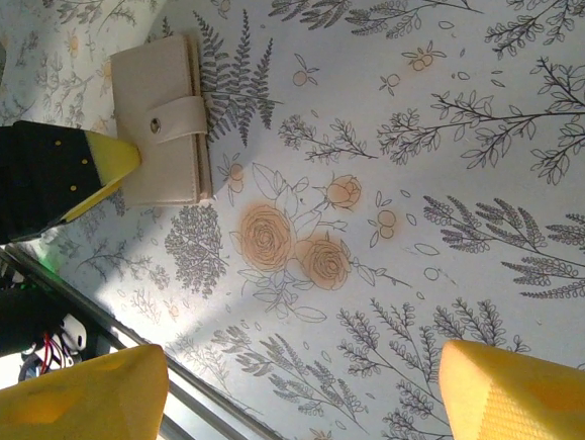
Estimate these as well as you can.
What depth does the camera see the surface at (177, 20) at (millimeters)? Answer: 258 millimeters.
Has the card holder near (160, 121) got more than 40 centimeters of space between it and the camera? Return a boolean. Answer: False
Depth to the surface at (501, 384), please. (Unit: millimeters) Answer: 69 millimeters.
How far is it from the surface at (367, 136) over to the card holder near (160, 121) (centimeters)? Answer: 13.8 centimeters.
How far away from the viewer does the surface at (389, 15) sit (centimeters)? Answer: 17.8 centimeters.
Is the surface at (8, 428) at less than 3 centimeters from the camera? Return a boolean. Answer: False
